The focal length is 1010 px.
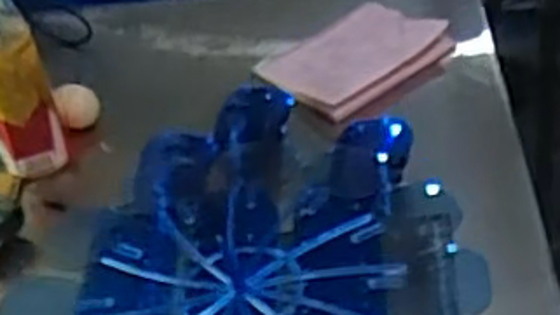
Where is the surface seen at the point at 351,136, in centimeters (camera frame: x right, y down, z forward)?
(6.8, -2.0, 95.3)

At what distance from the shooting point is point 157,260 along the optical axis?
28.23 inches

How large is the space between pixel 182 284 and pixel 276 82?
0.384m

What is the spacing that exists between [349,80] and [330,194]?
0.305 meters

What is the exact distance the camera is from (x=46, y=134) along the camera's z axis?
0.968 m

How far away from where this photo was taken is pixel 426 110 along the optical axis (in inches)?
40.92

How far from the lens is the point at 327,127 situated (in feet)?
3.303

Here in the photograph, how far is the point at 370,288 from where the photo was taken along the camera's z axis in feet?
2.166

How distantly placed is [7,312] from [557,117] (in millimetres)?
876

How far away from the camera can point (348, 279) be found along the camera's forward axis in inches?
26.42

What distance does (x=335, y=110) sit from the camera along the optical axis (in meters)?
1.013

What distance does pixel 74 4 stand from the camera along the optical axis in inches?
49.63

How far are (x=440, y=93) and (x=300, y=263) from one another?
417 mm

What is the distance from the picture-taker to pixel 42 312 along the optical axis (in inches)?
27.42

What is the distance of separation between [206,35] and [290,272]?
0.727 meters

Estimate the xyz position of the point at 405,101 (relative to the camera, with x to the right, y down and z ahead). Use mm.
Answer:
(129, -57, 1032)

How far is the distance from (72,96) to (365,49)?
300mm

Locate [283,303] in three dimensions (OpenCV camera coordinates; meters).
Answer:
(0.003, 0.095, 0.657)
